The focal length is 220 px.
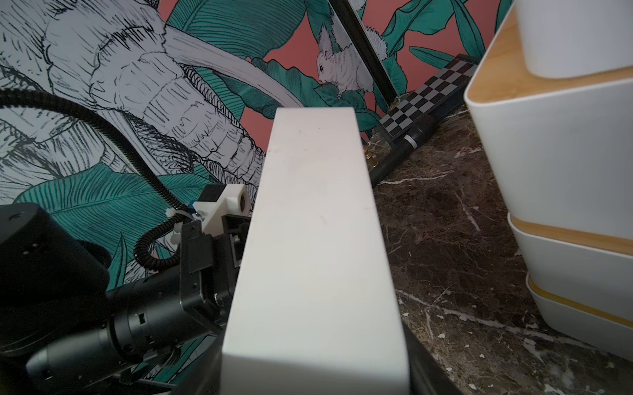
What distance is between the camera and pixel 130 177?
1.413 feet

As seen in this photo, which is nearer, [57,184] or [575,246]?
[575,246]

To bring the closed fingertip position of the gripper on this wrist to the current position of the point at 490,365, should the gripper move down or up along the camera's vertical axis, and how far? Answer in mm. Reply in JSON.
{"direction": "down", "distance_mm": 123}

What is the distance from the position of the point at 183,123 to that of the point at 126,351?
431 mm

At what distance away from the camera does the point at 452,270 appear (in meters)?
0.33

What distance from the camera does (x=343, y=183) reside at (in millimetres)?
114

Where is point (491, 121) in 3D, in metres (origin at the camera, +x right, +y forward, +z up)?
(0.082, 0.101, 0.035)

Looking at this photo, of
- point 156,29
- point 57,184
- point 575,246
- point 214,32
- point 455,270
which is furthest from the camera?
point 214,32

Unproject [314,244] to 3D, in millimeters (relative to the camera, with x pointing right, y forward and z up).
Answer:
(0, 93, -16)

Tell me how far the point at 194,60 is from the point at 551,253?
0.59 metres

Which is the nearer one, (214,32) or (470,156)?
(470,156)

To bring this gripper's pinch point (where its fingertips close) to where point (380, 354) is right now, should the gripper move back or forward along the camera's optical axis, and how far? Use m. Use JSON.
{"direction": "back", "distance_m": 0.026}

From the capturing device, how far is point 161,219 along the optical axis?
0.47 meters

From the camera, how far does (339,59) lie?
2.117 ft

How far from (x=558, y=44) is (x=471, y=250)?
0.32 meters

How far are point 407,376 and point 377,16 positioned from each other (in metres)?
0.75

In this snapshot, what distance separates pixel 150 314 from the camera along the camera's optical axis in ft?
0.49

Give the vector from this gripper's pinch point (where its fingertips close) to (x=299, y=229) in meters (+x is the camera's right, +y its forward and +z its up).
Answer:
(-0.007, 0.003, 0.040)

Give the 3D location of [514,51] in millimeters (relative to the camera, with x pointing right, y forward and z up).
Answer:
(93, 102, 66)

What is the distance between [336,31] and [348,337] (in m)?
0.75

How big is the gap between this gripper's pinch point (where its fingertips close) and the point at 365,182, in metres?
0.07

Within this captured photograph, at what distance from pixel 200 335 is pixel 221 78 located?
492mm

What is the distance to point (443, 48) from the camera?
55.5cm

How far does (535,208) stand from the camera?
4.93 inches

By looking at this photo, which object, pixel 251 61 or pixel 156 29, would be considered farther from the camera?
pixel 251 61

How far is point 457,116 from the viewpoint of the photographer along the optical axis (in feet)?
1.64

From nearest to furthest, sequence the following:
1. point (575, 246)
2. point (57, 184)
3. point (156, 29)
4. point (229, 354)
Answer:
point (229, 354)
point (575, 246)
point (57, 184)
point (156, 29)
